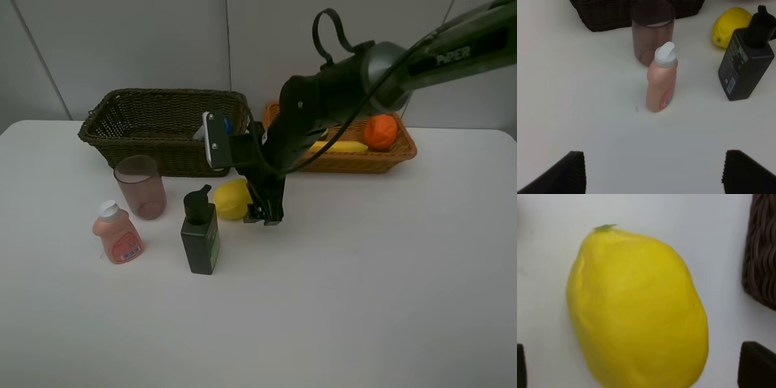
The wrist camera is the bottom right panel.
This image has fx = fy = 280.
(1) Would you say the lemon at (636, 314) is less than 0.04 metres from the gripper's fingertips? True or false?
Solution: true
